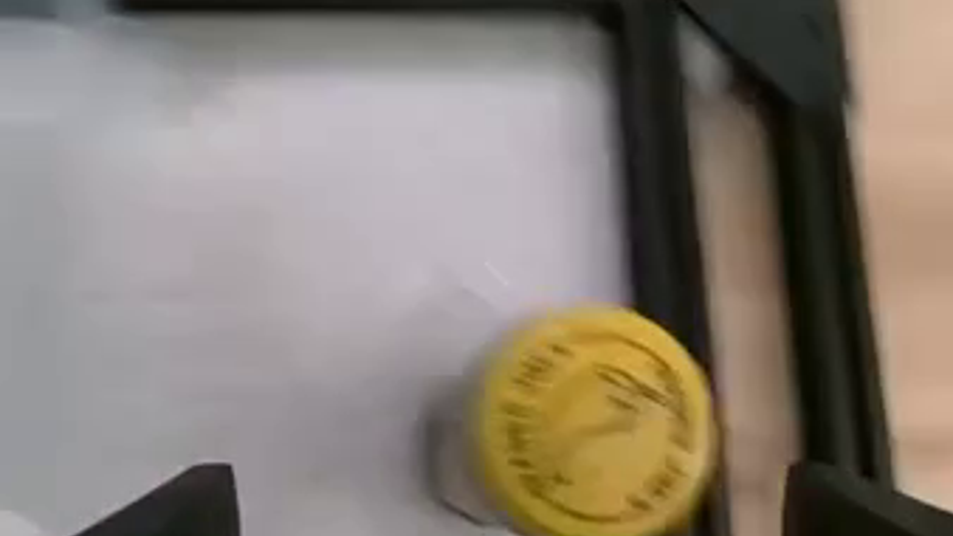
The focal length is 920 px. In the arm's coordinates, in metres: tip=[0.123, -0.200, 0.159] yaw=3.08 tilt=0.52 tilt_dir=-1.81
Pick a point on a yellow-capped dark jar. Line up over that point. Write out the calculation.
Yellow-capped dark jar: at (587, 430)
Going straight down, the gripper lands at: (408, 494)
Error right in the picture ≈ 0.026 m
Error up in the picture ≈ 0.013 m
Picture right, in the arm's axes = (cos(yaw), sin(yaw)) = (cos(3.08), sin(3.08)) = (-0.998, 0.062)
Picture up, in the arm's axes = (-sin(yaw), cos(yaw)) = (-0.062, -0.998)
Move = error right × picture right + error up × picture up = 0.026 × (-0.998, 0.062) + 0.013 × (-0.062, -0.998) = (-0.027, -0.011) m
Goal = tip + move = (0.123, -0.200) + (-0.027, -0.011) = (0.096, -0.211) m
Length of the move = √((-0.027)² + (-0.011)²) = 0.029 m
Lined up to begin with (within 0.02 m)? 0.029 ≥ 0.02, so no
